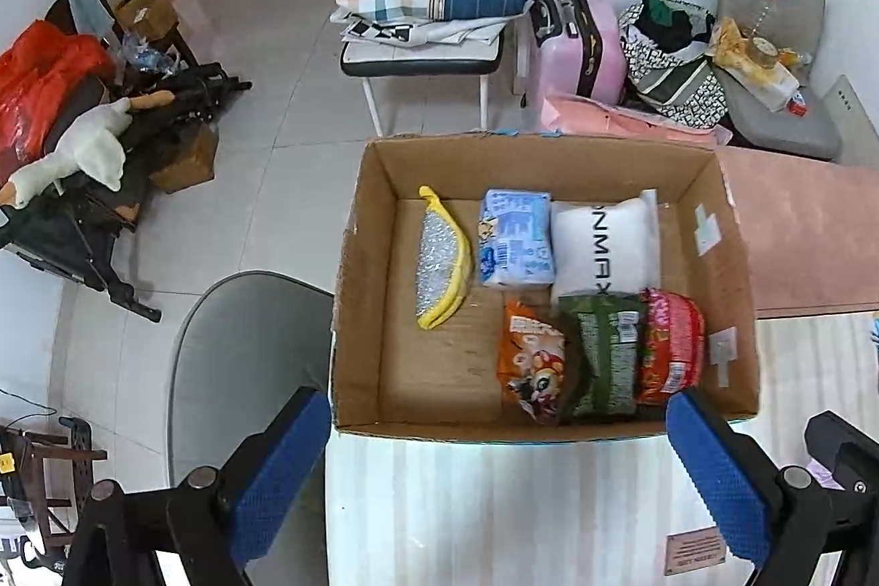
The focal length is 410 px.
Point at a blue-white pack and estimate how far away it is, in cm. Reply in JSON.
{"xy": [514, 220], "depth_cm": 38.9}
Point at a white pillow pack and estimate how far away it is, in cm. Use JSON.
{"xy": [607, 250], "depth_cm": 36.0}
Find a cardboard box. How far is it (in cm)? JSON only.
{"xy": [189, 168], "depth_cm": 124.0}
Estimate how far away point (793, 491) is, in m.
0.062
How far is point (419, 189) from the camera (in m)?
0.420
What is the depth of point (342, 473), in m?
0.349
